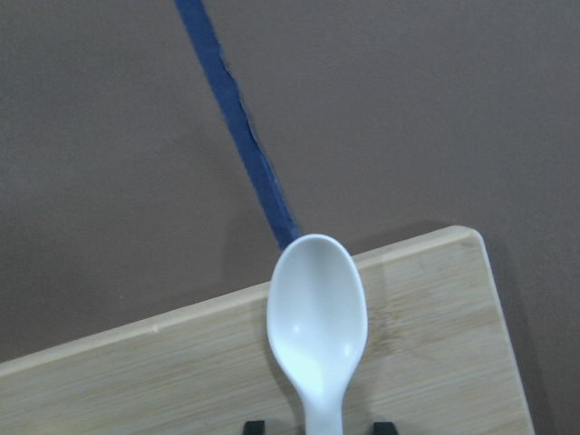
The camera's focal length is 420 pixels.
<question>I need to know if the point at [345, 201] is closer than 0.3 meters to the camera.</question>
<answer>yes</answer>
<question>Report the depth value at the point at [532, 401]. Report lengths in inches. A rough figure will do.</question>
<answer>about 7 inches</answer>
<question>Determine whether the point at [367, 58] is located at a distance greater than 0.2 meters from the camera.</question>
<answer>no</answer>
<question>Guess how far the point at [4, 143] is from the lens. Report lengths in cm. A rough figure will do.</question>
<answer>about 16 centimeters</answer>
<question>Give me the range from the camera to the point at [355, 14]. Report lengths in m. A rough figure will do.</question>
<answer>about 0.16 meters</answer>
